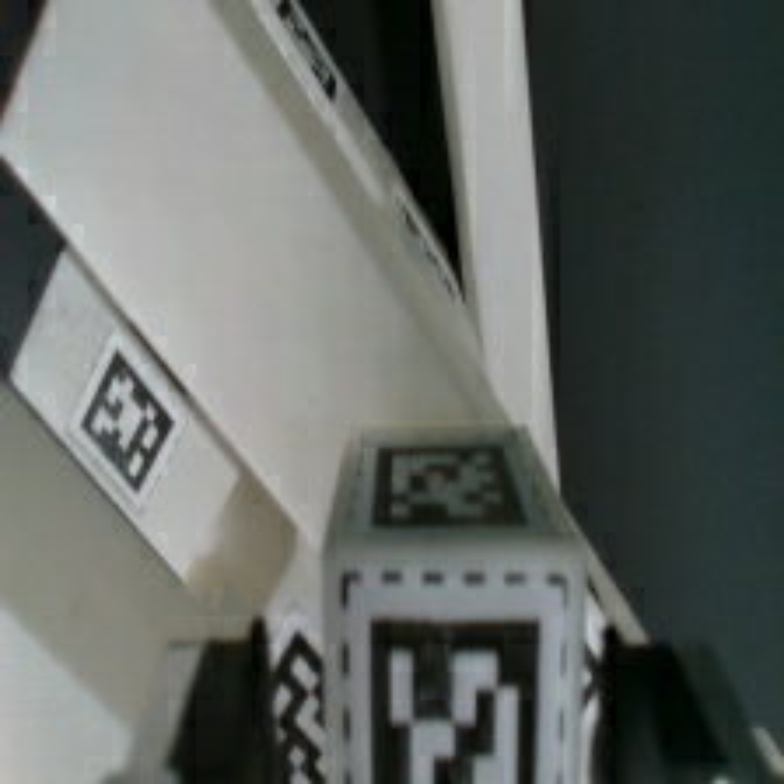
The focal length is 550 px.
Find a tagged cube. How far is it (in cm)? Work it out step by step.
Location: (456, 586)
Edge pixels: (327, 605), (582, 605)
Size in the image = 582 - 327 = 255 px
Actual size ≈ 2.9 cm
Distance = focal length × actual size / size in the image = 550 × 2.9 / 255 = 6.3 cm
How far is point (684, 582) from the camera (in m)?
0.232
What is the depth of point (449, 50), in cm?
15.0
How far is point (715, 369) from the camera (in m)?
0.212
